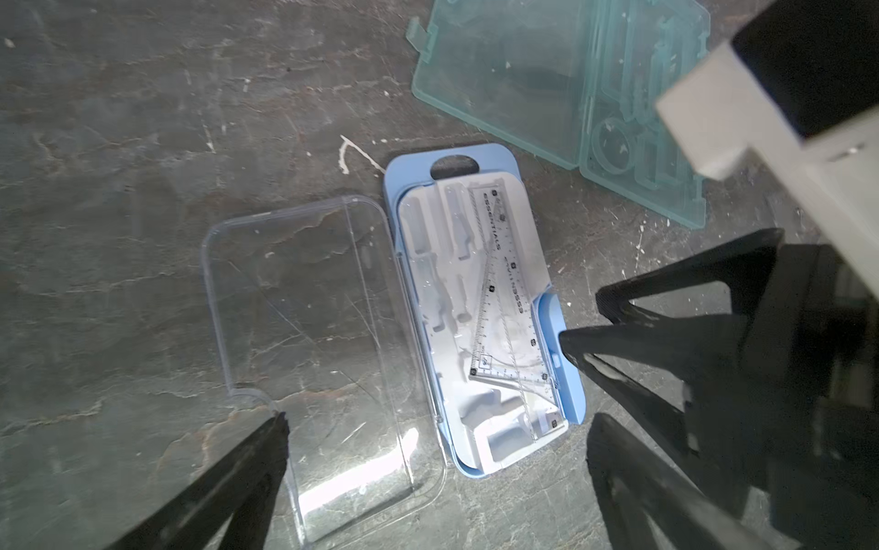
* **claw tip to the ruler distance (millimeters):** 121
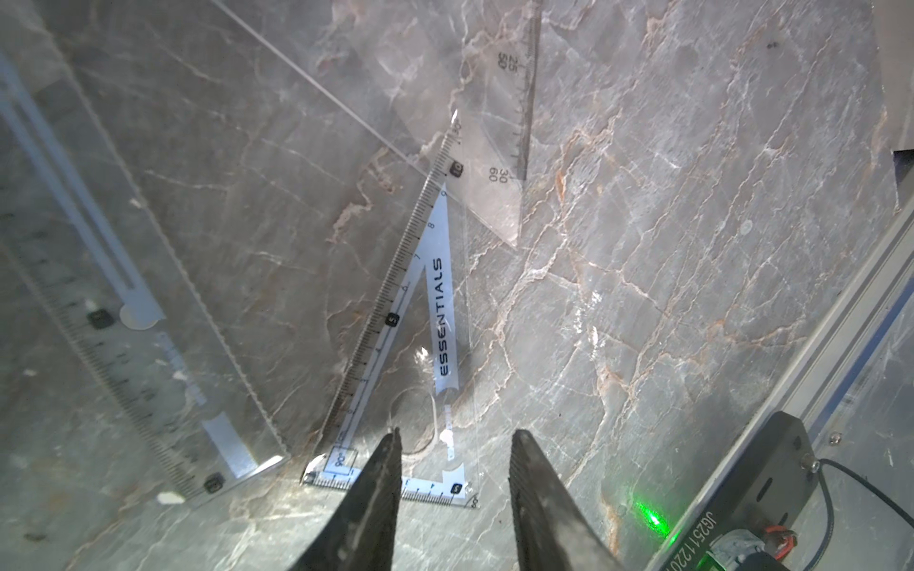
* **claw tip to the ruler at 141,334 distance (millimeters):** 87
